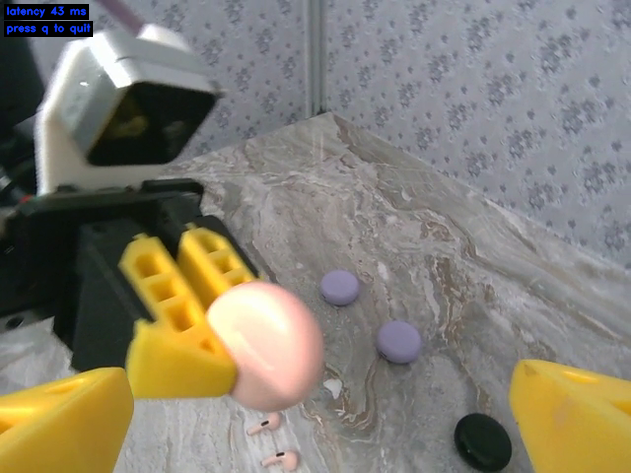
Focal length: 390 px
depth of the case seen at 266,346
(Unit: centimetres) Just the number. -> 13.4
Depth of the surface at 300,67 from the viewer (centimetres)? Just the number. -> 86.7
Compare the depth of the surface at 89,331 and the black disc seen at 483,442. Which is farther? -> black disc seen at 483,442
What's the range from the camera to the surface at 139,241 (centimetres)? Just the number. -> 14.6
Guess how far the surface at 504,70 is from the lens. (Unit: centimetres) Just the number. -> 55.9
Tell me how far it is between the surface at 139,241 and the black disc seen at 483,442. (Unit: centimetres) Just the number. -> 34.6
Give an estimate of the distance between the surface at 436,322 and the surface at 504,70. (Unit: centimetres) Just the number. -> 38.4
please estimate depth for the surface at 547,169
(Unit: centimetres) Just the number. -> 56.8
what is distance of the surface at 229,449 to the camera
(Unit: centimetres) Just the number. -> 35.7
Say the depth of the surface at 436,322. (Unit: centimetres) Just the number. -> 46.1
